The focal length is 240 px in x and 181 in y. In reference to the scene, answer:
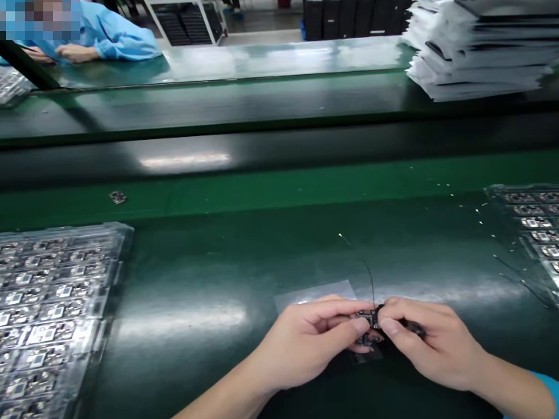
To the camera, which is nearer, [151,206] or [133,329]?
[133,329]

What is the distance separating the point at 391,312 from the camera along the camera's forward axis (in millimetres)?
214

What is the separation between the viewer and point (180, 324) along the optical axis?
0.319 m

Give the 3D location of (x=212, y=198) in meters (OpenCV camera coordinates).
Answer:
(-0.123, -0.027, 0.467)

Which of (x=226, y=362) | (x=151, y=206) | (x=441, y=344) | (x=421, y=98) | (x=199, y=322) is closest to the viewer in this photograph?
(x=441, y=344)

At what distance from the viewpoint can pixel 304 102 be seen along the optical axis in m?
0.718

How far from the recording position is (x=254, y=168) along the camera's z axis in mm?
519

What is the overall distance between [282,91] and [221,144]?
0.335 meters

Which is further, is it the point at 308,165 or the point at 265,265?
the point at 308,165

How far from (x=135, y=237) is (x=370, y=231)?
386 millimetres

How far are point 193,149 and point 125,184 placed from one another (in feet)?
0.567

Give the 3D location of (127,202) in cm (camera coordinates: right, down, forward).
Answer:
(-27.7, -1.5, 48.1)

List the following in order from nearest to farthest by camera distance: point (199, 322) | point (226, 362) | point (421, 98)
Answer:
point (226, 362)
point (199, 322)
point (421, 98)

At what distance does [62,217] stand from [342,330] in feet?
1.705

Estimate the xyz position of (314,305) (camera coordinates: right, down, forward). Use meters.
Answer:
(0.034, 0.124, 0.227)

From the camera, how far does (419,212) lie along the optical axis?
0.383 m

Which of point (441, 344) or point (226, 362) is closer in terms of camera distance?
point (441, 344)

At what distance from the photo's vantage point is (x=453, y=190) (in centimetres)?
40.7

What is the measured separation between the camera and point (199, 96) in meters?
0.764

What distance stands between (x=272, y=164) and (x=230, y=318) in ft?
1.252

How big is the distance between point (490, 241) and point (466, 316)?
155mm

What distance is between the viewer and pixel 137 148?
59.8 cm

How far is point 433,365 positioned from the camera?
0.603ft
